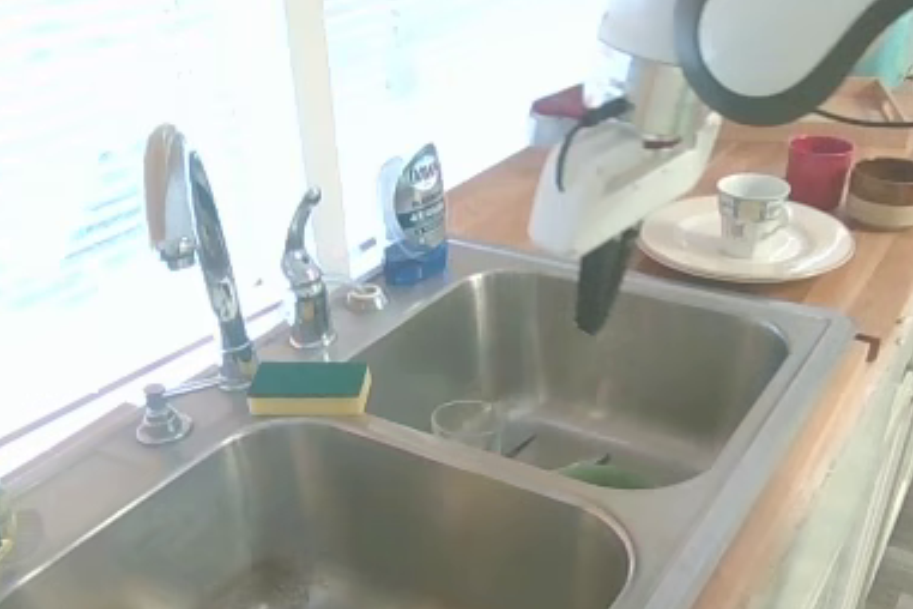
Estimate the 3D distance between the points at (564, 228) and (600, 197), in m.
0.033
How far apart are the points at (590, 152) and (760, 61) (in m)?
0.138
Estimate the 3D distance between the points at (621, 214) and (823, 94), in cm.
19.1
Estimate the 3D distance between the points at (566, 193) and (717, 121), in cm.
17.5
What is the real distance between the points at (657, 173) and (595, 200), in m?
0.089
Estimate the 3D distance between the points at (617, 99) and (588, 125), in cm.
4.3
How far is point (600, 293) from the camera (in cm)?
73.0
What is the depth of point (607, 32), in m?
0.613
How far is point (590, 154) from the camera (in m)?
0.602
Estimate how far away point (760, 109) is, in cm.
51.0
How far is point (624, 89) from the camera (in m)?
0.616
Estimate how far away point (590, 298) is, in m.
0.739
